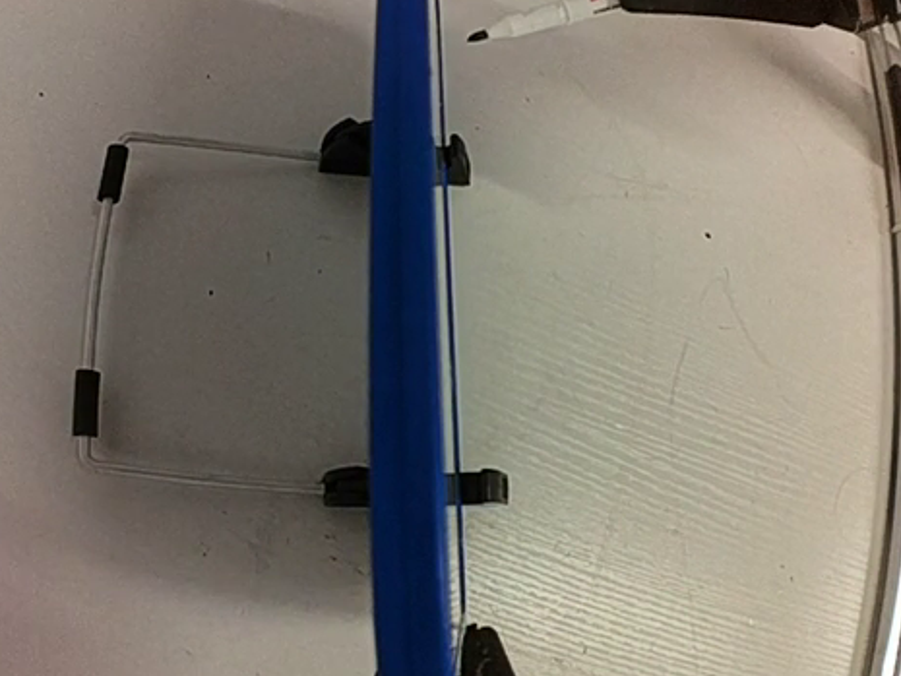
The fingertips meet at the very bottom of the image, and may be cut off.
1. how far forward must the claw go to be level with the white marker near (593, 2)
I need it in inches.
The white marker near (593, 2): 6.9 inches.
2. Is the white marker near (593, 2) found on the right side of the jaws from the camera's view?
yep
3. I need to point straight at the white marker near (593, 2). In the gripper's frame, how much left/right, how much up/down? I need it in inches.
It's 1.9 inches to the right and 3.8 inches up.
